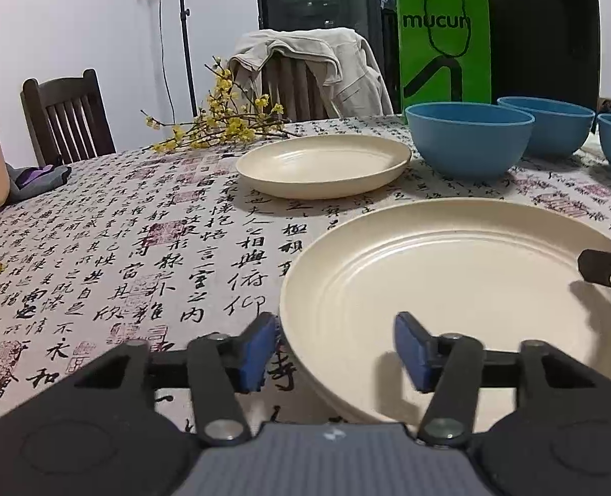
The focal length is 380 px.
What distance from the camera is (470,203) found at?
0.813 ft

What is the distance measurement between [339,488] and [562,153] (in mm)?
527

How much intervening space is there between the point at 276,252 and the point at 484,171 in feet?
0.774

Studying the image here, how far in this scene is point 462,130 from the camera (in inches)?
12.88

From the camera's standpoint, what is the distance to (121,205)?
1.422 ft

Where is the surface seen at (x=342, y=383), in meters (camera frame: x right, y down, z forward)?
(0.015, 0.057, 0.152)

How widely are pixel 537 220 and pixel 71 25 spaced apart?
4.562 feet

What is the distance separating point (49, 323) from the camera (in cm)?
22.9

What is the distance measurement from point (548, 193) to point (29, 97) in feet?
3.661

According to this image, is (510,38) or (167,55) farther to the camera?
(167,55)

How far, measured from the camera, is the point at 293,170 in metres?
0.454

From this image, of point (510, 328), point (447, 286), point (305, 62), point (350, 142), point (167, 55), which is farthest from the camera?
point (167, 55)

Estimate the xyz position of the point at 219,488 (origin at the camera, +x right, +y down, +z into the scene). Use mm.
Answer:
(-14, 37, 48)

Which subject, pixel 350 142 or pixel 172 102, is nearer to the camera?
pixel 350 142

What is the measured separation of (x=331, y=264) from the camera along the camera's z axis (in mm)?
222

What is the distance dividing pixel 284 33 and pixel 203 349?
1390 mm

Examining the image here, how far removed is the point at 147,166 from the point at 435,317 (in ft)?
1.834

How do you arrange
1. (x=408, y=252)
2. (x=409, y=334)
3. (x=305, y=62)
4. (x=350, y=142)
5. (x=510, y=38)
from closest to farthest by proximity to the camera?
(x=409, y=334)
(x=408, y=252)
(x=350, y=142)
(x=510, y=38)
(x=305, y=62)

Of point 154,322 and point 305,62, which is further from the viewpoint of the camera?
point 305,62

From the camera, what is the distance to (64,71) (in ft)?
3.027

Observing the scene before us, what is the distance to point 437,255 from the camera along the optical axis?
9.28 inches

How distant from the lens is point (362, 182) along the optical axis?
13.65 inches

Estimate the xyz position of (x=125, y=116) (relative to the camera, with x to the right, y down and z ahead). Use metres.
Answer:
(-0.789, -0.553, 1.427)
